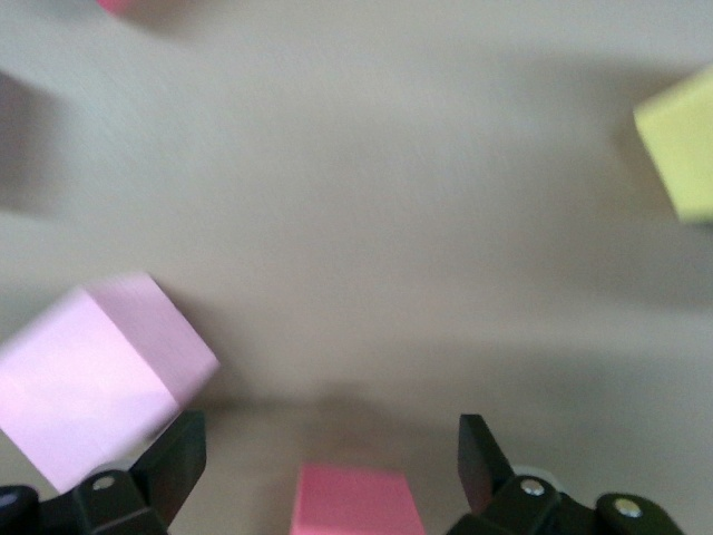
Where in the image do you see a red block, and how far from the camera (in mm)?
(355, 502), 210 mm

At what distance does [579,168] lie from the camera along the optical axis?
237 millimetres

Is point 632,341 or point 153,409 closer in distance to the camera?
point 153,409

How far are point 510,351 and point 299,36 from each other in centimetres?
20.5

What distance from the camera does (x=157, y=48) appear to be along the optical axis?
21.8 cm

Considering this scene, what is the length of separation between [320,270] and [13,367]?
0.137m

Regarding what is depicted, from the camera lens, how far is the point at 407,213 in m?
0.233

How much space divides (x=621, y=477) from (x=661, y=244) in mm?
139

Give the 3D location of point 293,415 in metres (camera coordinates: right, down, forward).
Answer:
(-0.037, 0.079, 0.238)

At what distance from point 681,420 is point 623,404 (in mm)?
38

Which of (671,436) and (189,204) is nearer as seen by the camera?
(189,204)

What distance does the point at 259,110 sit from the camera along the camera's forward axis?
0.224 m

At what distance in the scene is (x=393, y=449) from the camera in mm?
243

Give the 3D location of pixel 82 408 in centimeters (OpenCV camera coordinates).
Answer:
(-11.0, 5.4, 17.0)

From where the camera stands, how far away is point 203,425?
15.0 centimetres

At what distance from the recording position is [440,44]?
0.744 feet

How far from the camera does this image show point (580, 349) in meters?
0.246
